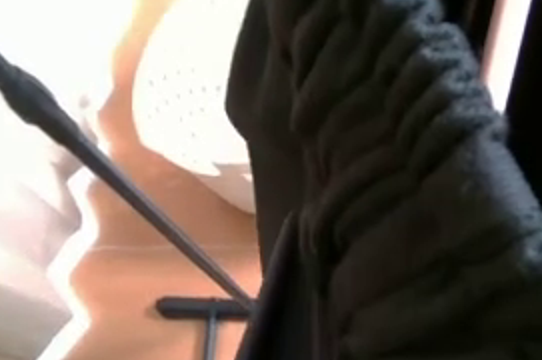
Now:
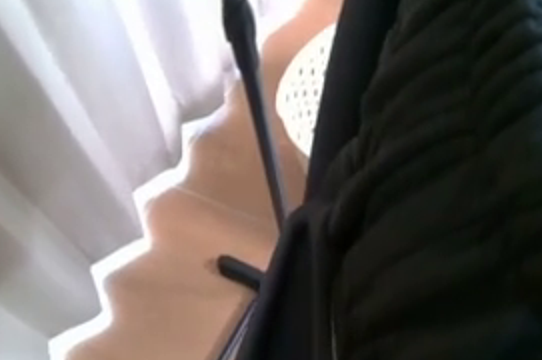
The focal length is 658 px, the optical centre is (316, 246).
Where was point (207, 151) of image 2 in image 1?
[98, 198]
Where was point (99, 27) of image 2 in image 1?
out of view
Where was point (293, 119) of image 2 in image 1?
[166, 131]
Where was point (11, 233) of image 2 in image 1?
out of view
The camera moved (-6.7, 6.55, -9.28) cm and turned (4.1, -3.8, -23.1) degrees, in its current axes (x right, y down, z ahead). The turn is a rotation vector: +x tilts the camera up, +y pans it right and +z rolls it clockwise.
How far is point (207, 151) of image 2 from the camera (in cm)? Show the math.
Match in image 1: (98, 198)
Lens distortion: small
Without the rotation = (98, 198) rotated by (-4.1, 3.8, 23.1) degrees = (172, 173)
Shift in x = 172 − 207 = -35 px
Pixels from centre = 172 − 316 = -144 px
Depth = (focal length × move right − pixels from centre × move ahead) ÷ shift = (658 × (-6.7) − (-144) × (-9.28)) ÷ (-35) = (-4408.6 − 1336.32) ÷ (-35) = -5744.92 ÷ (-35) = 164.1 cm
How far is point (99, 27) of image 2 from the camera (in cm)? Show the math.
Match in image 1: out of view, so can't triangulate
Depth by eye ≈ 113.7 cm
